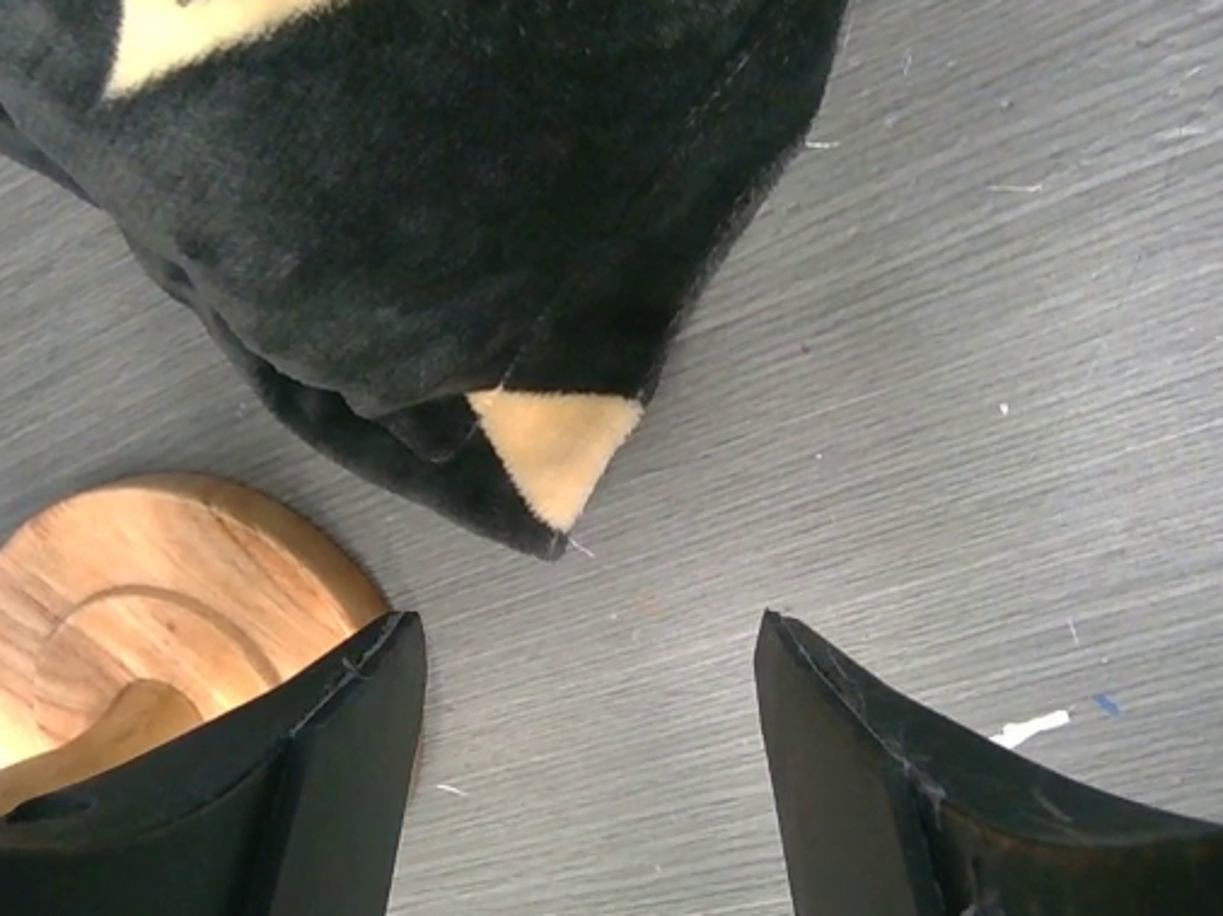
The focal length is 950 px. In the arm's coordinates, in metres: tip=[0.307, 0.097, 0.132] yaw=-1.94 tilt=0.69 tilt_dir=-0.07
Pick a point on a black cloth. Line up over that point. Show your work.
Black cloth: pixel (397, 172)
Where the gripper would land: (696, 494)
Offset right in the picture ≈ -0.045 m
Offset up in the picture ≈ 0.076 m
Picture right, in the arm's axes = (cos(yaw), sin(yaw)) = (cos(-1.94), sin(-1.94)) = (-0.361, -0.933)
Picture up, in the arm's axes = (-sin(yaw), cos(yaw)) = (0.933, -0.361)
Move = offset right × picture right + offset up × picture up = -0.045 × (-0.361, -0.933) + 0.076 × (0.933, -0.361) = (0.087, 0.015) m
Target = tip + move = (0.307, 0.097) + (0.087, 0.015) = (0.394, 0.112) m
Length of the move = √(0.087² + 0.015²) = 0.088 m
Already lined up (within 0.02 m)? 0.088 ≥ 0.02, so no
